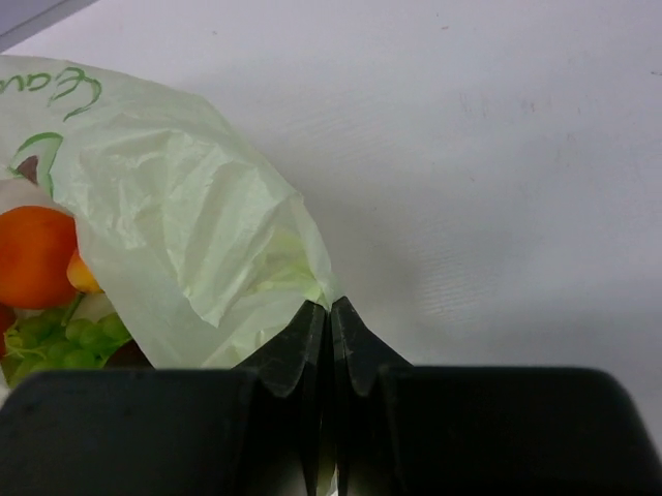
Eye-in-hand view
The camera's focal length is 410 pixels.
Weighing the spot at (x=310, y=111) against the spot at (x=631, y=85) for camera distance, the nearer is the spot at (x=631, y=85).
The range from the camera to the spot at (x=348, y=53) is 267 millimetres.
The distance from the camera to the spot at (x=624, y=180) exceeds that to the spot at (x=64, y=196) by 29 millimetres.
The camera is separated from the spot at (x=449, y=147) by 234 millimetres.
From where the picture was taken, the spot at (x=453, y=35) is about 243 millimetres away.
